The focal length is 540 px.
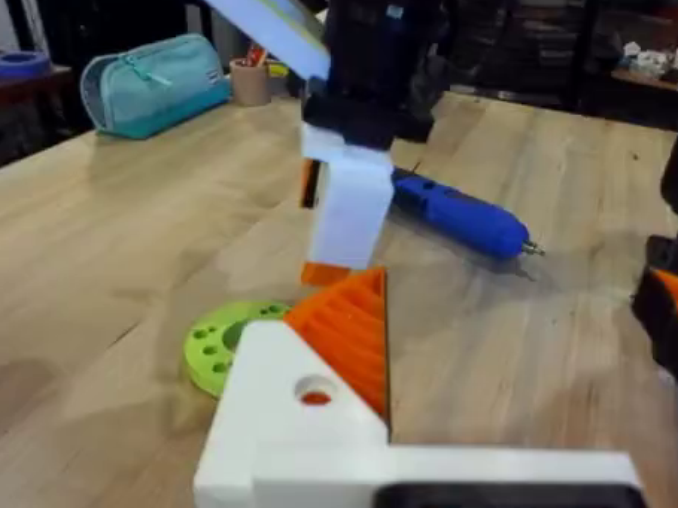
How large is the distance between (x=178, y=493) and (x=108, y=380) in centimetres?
11.0

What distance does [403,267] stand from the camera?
51.1 centimetres

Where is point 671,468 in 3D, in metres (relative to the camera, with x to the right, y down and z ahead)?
(0.212, 0.137, 0.328)

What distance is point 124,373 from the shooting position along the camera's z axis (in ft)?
1.306

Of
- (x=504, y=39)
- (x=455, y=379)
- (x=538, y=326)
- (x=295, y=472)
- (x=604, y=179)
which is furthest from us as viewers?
(x=504, y=39)

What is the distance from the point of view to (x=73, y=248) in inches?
20.82

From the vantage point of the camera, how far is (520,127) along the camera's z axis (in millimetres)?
834

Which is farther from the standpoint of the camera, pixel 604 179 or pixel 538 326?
pixel 604 179

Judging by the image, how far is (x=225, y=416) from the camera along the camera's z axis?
0.107 m

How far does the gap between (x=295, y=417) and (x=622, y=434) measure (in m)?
0.329

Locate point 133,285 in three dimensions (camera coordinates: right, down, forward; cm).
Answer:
(-17.5, 2.7, 48.2)

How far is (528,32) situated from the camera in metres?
1.961

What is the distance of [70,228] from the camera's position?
21.90 inches

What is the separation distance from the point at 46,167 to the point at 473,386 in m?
0.552

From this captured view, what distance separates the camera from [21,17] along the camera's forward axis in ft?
6.130

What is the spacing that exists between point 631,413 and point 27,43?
7.028ft

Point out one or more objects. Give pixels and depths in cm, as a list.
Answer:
- teal pouch (152, 81): 74.3 cm

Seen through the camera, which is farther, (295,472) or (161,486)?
(161,486)
